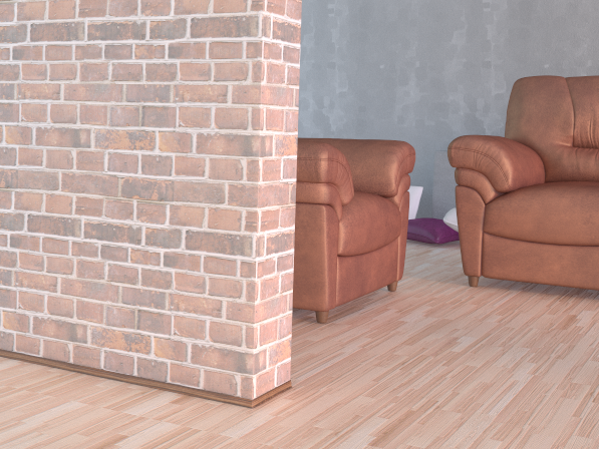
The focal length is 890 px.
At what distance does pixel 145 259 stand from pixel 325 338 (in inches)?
32.3

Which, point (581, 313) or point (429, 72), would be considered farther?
point (429, 72)

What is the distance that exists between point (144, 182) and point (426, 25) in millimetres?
3778

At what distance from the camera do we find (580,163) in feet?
13.7

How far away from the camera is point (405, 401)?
7.44 ft

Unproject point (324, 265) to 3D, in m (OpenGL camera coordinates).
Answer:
(0.08, -0.14, -3.01)

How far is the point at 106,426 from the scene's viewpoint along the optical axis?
2.00 m

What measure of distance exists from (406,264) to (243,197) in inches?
96.1

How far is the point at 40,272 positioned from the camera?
2.44 meters

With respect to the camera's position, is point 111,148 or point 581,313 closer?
point 111,148

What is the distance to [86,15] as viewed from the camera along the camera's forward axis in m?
2.30

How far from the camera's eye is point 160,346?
228 centimetres

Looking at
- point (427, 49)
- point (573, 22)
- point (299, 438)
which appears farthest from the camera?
point (427, 49)

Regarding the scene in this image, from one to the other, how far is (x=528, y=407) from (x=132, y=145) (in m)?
1.19

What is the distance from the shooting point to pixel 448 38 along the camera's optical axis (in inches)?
220

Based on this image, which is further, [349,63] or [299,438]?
[349,63]

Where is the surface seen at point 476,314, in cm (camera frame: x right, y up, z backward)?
(65, -33, -334)

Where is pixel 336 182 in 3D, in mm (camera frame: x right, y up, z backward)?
(126, 142, -3029)

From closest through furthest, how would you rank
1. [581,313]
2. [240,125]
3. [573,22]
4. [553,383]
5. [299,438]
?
[299,438], [240,125], [553,383], [581,313], [573,22]

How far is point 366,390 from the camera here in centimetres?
235

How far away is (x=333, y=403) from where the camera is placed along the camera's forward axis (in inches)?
87.7

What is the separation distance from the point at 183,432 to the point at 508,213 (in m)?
2.15

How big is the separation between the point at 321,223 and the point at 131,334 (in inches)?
34.7
